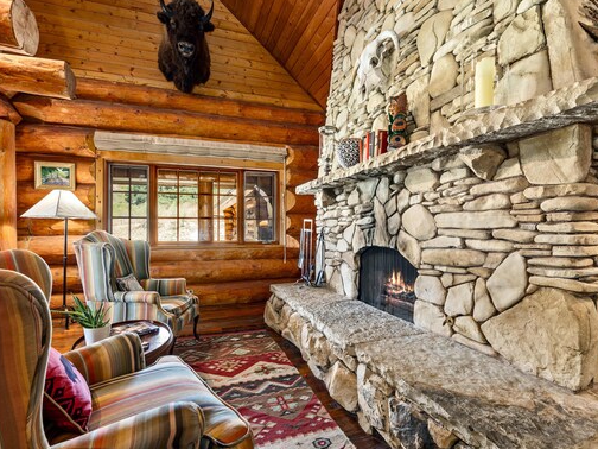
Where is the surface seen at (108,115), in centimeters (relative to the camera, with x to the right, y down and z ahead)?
(-223, -127, 379)

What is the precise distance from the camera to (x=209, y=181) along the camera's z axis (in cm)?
446

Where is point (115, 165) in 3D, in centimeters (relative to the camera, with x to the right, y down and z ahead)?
(-226, -72, 398)

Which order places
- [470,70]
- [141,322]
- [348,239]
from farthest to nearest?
[348,239]
[141,322]
[470,70]

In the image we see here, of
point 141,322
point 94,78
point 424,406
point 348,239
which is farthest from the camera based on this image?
point 94,78

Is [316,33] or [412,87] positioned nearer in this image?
[412,87]

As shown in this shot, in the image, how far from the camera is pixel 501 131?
155 centimetres

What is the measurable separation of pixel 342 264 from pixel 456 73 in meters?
1.92

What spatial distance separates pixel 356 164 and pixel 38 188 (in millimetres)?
3434

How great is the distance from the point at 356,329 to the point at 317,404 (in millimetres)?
554

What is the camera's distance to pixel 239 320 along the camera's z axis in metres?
4.13

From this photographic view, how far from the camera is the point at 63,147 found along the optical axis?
3.62 meters

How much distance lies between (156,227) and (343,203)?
8.01ft

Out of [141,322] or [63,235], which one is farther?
[63,235]

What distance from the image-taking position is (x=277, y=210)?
468 cm

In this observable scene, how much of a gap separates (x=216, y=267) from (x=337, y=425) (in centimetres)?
265

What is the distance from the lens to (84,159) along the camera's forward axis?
12.2ft

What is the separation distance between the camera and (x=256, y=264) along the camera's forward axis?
4.36 m

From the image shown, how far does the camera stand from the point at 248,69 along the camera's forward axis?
180 inches

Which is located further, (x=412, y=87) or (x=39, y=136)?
(x=39, y=136)

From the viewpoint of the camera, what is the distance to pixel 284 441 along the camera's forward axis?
1.78m

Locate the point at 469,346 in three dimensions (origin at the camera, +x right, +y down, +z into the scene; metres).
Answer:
(0.99, 0.71, 1.92)

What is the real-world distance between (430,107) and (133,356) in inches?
93.1
